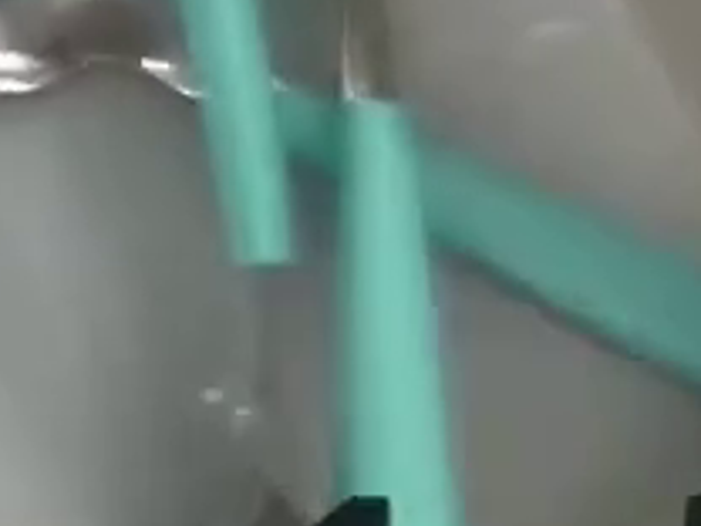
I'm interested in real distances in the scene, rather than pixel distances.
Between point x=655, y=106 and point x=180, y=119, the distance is 85 mm.
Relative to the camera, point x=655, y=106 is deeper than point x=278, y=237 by 46 mm.
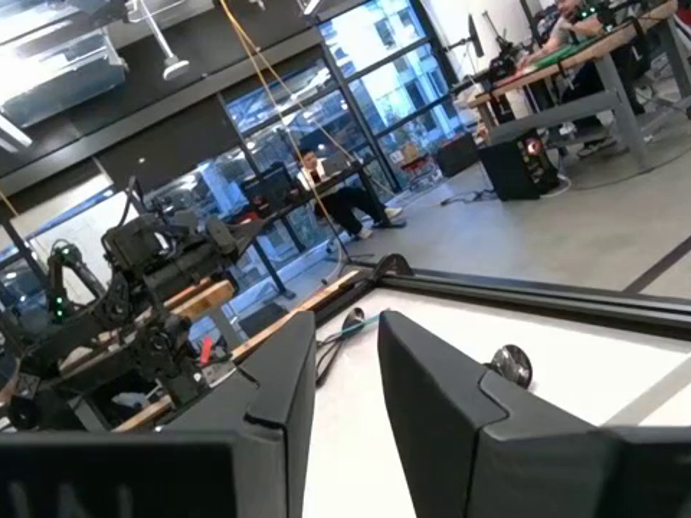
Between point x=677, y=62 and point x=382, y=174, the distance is 2544 mm.
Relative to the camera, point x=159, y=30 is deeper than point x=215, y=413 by 3942 mm.
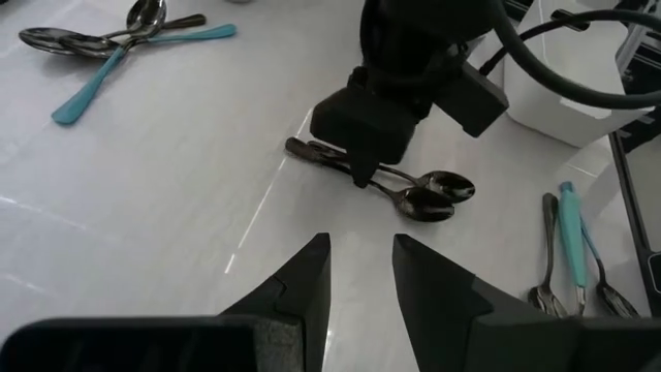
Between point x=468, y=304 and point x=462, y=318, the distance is 3 mm.
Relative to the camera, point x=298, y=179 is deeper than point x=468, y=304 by 250 mm.
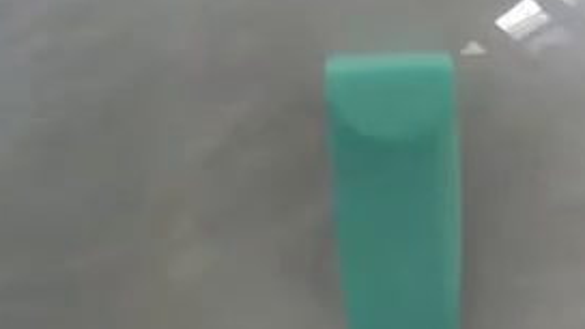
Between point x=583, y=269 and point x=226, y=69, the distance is 70 mm.
